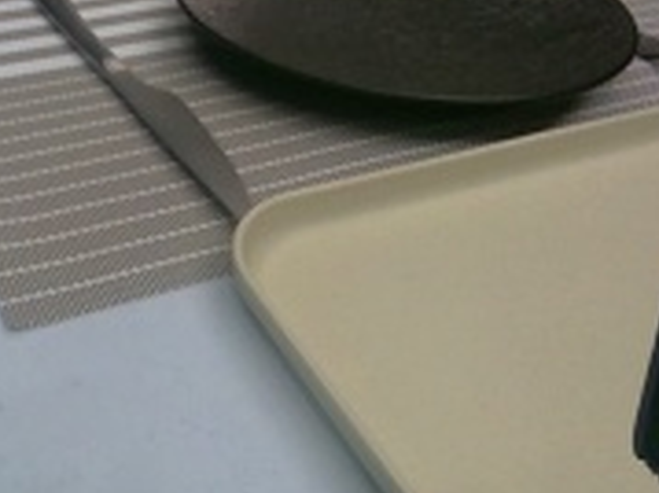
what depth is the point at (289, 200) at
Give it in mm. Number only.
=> 259
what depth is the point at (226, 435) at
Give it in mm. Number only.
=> 200
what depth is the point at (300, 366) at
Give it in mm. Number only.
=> 209
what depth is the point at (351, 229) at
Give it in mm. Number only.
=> 271
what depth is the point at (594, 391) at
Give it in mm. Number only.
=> 232
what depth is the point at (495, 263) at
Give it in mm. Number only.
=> 269
